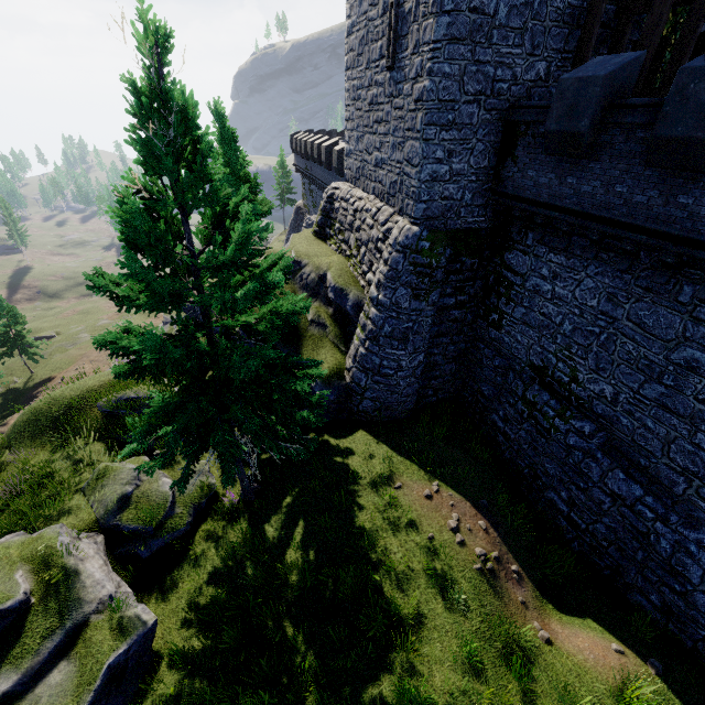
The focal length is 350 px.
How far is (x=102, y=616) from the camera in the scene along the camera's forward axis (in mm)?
8648

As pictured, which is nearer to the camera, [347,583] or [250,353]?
[250,353]

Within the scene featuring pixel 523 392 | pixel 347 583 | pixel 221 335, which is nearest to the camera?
pixel 221 335

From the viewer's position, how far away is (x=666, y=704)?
7852 mm

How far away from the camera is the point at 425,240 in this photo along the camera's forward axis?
507 inches

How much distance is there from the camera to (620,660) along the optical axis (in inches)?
335

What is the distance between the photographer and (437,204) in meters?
12.8

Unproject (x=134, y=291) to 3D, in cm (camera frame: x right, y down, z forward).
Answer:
(-474, -133, 768)

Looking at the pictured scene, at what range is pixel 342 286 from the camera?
1622 centimetres

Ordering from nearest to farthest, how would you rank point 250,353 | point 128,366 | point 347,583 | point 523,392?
1. point 250,353
2. point 128,366
3. point 347,583
4. point 523,392

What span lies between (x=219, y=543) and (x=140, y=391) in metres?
8.13

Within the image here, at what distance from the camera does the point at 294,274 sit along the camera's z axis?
763 inches

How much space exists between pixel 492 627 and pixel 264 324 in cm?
958

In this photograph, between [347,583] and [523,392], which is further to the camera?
[523,392]

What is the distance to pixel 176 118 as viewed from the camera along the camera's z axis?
19.9 ft

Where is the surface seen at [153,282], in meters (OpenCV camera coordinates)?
(-3.74, -1.32, 6.64)

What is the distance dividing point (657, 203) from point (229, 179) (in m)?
13.5

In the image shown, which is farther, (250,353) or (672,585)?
(672,585)

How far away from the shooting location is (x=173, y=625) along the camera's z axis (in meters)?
9.48

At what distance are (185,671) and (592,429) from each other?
43.5 feet

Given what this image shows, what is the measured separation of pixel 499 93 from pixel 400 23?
4221 mm

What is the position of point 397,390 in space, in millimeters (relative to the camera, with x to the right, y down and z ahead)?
(1866, 1589, 14742)

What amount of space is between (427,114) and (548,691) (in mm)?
15743
